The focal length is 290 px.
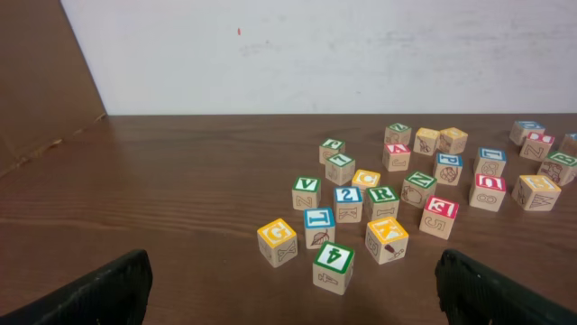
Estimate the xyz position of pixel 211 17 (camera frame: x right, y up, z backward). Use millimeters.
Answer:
(-149, 272, -546)

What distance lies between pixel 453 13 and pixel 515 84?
0.18 m

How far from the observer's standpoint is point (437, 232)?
0.31m

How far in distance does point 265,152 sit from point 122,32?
392 millimetres

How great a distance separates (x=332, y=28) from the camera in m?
0.53

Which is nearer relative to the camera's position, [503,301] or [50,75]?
[503,301]

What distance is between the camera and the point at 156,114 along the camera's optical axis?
0.67 m

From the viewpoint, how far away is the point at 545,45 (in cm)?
49.9

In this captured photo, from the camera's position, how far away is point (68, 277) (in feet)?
0.96

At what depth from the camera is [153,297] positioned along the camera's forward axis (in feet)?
0.89

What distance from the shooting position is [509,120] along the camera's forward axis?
0.54 m

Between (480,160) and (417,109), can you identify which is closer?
(480,160)

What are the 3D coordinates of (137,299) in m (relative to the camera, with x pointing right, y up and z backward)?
(-0.048, -0.042, -0.090)

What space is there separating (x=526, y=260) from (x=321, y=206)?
0.21 meters

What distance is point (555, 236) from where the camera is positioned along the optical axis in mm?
305

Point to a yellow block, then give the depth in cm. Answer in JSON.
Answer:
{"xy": [277, 239], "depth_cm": 28.3}

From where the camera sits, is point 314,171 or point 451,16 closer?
point 314,171

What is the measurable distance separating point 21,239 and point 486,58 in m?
0.75
